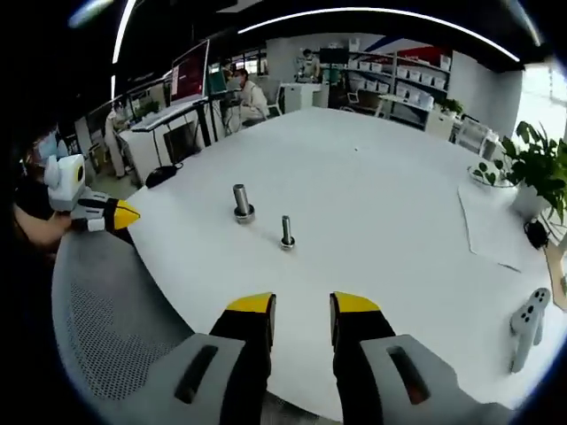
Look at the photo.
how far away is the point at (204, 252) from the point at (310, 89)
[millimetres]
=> 3770mm.
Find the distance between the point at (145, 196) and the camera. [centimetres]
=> 40.5cm.
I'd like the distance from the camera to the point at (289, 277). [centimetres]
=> 23.9cm.
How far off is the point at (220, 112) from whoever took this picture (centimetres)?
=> 198.8cm.
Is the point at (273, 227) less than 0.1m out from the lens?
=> No.
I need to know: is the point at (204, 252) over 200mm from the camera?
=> Yes.
